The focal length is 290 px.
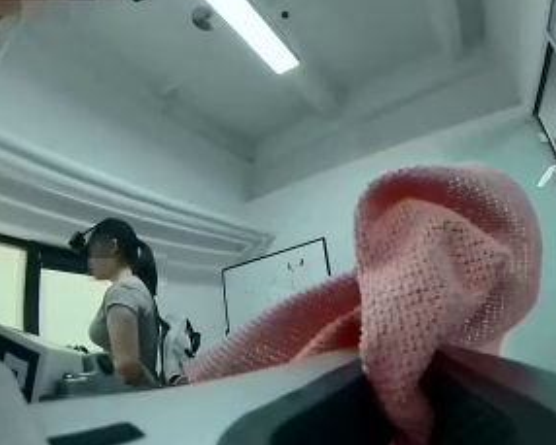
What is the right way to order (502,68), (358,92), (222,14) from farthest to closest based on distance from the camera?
(358,92) → (502,68) → (222,14)

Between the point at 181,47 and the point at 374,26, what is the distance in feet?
5.40

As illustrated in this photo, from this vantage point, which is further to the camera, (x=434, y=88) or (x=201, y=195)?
(x=201, y=195)

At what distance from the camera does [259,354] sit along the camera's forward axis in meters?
0.13

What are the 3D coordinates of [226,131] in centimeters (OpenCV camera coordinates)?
(-58.4, -95.9, 324.8)

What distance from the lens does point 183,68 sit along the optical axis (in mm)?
2514

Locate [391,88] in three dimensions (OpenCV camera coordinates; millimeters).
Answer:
(1054, -1362, 2605)

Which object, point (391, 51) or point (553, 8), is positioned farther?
point (391, 51)

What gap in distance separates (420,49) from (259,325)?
3.14m

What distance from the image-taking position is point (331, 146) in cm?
287.3

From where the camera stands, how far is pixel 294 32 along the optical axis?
89.71 inches

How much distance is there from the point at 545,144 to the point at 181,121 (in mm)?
3273

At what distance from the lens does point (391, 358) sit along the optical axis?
8.1 centimetres

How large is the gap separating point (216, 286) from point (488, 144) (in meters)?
2.81

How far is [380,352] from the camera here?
83 mm

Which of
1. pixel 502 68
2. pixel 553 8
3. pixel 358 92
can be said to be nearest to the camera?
pixel 553 8

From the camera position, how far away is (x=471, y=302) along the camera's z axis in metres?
0.08

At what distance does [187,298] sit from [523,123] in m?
3.29

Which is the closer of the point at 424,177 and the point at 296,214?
the point at 424,177

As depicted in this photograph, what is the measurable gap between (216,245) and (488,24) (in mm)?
3347

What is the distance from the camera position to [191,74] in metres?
2.57

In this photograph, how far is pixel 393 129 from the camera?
2.51 metres

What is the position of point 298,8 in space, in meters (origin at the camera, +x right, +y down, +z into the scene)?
(0.033, -1.697, 2.086)
